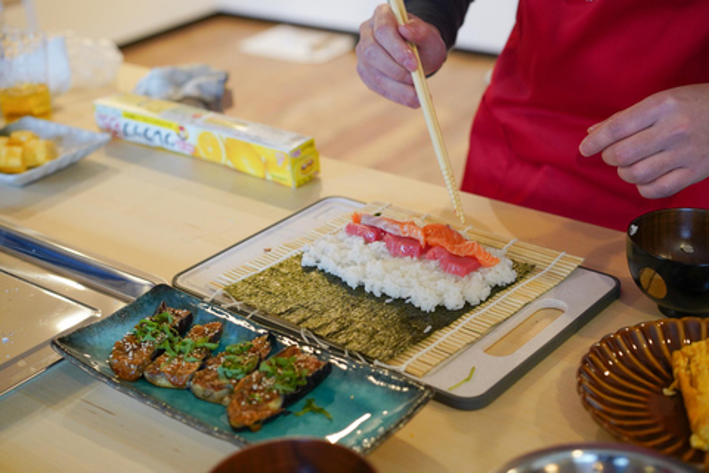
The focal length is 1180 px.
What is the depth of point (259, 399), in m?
0.91
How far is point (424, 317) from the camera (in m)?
1.04
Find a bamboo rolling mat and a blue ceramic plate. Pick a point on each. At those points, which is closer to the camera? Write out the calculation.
Bamboo rolling mat: at (468, 321), depth ≈ 102.8 cm
Blue ceramic plate: at (338, 392), depth ≈ 93.0 cm
Compare the depths: 93.0 < 102.8
Answer: blue ceramic plate
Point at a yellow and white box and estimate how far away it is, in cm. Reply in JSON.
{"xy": [209, 138], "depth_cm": 136.7}
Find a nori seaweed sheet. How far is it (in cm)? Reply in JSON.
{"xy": [343, 309], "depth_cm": 105.2}
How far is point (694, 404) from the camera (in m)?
0.86
